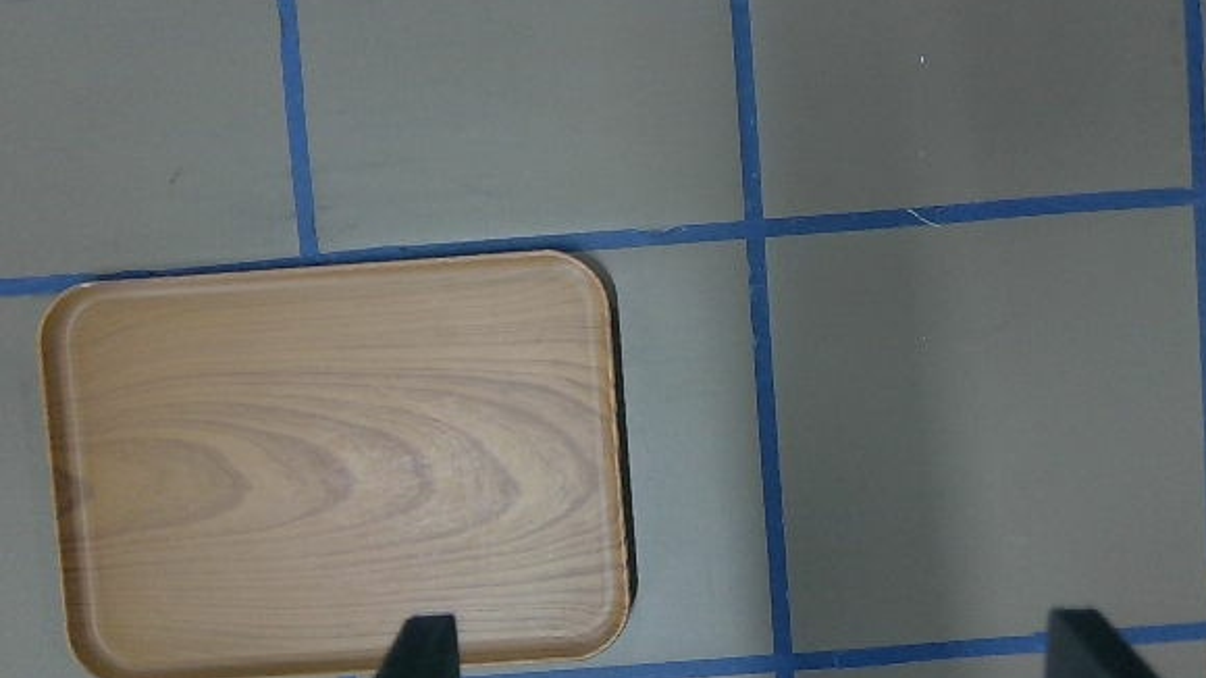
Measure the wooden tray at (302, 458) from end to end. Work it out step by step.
True size: about 31.4 cm
Endpoints: (55, 488), (621, 451)
Size in pixels = sqrt((621 - 55)^2 + (488 - 451)^2) = 567 px
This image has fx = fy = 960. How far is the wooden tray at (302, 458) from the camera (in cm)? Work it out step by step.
Depth = focal length * true size / size in pixels = 960 * 31.4 / 567 = 53.2 cm
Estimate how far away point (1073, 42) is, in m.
0.520
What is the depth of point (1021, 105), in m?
0.521
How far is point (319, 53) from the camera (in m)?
0.524
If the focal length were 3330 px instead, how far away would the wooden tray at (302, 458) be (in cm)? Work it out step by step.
Depth = focal length * true size / size in pixels = 3330 * 31.4 / 567 = 184.4 cm
